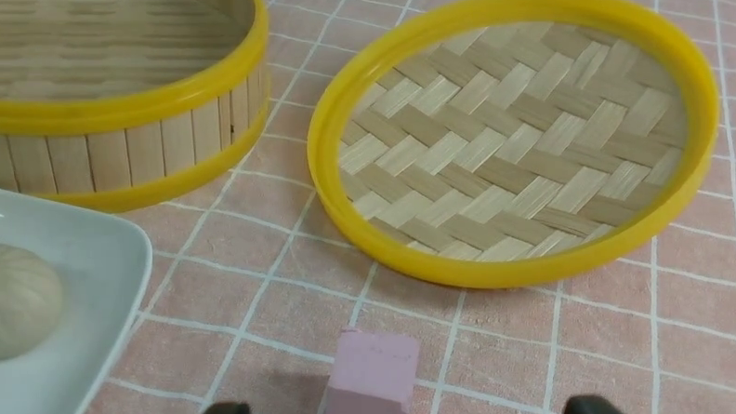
The z-distance from the camera to point <123, 124> is 42.6 cm.
The range from the camera to point <177, 298> is 41.0 cm.
Point <213, 351> is at a depth of 38.7 cm.
The z-distance from the camera to point <239, 255> is 43.7 cm.
